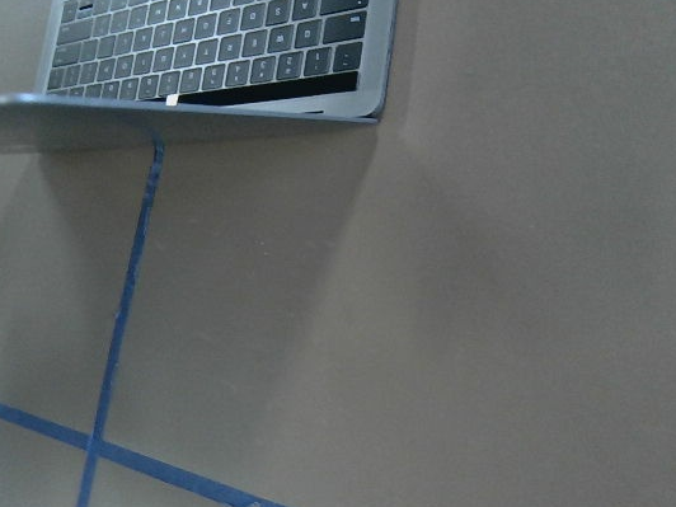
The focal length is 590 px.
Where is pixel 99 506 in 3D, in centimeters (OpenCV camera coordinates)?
(-14.6, 15.5, 35.2)

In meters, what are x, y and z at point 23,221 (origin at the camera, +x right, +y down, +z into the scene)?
(-0.243, -0.025, 0.446)

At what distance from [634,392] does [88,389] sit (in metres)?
0.32

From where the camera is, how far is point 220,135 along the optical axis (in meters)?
0.33

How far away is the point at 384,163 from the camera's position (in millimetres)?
311

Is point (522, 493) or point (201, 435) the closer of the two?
point (522, 493)

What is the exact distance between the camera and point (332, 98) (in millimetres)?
324

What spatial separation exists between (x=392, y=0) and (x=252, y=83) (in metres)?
0.09

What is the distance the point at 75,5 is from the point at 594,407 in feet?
1.50

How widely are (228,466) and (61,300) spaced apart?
183 mm

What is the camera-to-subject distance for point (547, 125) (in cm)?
27.6

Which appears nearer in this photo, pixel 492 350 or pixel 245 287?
pixel 492 350

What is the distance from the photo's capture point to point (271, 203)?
339 mm

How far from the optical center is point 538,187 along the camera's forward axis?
272 mm

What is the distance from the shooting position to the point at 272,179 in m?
0.34

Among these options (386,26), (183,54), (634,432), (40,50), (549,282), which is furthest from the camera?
(40,50)

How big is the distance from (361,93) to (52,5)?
0.31 meters

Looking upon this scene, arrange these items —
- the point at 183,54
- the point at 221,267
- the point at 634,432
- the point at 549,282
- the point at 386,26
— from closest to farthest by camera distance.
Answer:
the point at 634,432 → the point at 549,282 → the point at 386,26 → the point at 221,267 → the point at 183,54

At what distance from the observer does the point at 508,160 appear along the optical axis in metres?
0.28

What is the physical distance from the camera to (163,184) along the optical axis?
1.259ft

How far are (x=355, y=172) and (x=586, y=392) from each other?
0.15 meters

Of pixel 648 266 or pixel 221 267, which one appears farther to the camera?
pixel 221 267

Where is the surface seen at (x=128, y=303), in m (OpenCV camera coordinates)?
(-0.135, 0.032, 0.375)
